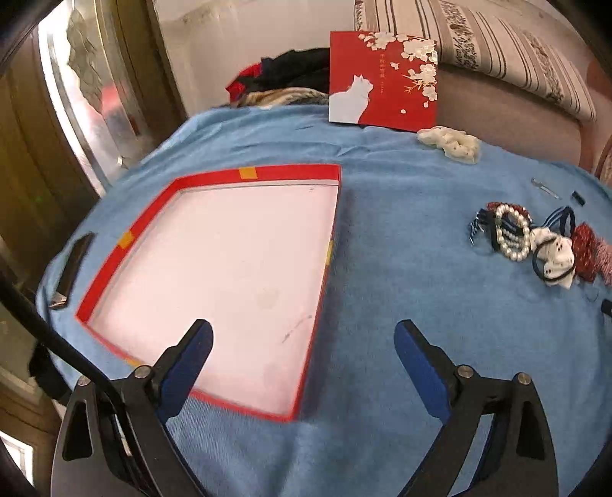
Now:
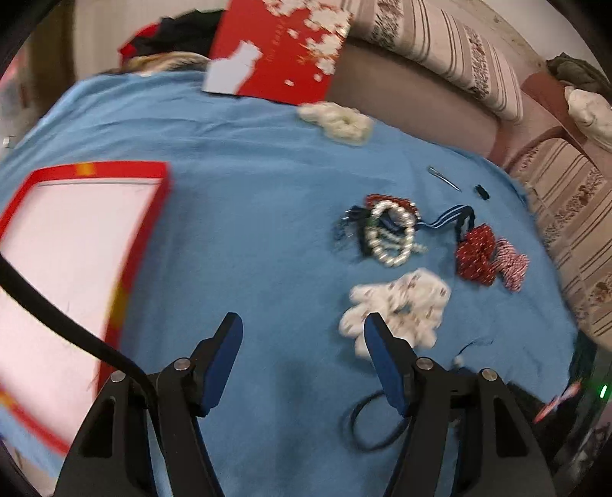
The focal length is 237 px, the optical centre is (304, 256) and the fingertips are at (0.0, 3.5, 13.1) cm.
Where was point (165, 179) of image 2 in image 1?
[339, 182]
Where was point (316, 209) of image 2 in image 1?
[450, 214]
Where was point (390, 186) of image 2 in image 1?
[504, 196]
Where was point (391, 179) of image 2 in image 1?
[503, 190]
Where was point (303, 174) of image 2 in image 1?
[434, 186]
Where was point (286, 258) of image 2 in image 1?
[436, 250]
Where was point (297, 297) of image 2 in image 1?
[449, 280]
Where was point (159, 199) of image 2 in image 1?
[338, 198]
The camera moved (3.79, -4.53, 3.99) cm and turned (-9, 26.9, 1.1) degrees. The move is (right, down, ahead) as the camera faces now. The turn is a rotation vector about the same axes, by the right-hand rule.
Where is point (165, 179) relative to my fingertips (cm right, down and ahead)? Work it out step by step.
In image 1: (339, 182)
Lens distortion: too large to triangulate
Estimated depth ~ 18.4 cm
Right of the camera ~ -12.9 cm
Down from the camera ~ -7.2 cm
From the fingertips = (right, down, depth) - fingertips = (-12.9, -7.2, 18.4) - (0.0, 3.5, 13.1) = (-12.9, -10.7, 5.3) cm
Between the fingers? no
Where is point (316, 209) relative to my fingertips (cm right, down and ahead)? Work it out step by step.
In image 1: (450, 214)
Lens distortion: too large to triangulate
Estimated depth ~ 23.8 cm
Right of the camera = (x - centre x) * depth / focal length = (316 - 304) * 23.8 / 237 = 1.2 cm
Down from the camera = (y - centre y) * depth / focal length = (209 - 256) * 23.8 / 237 = -4.7 cm
From the fingertips = (right, down, depth) - fingertips = (1.2, -4.7, 23.8) - (0.0, 3.5, 13.1) = (1.2, -8.2, 10.7) cm
Between the fingers? no
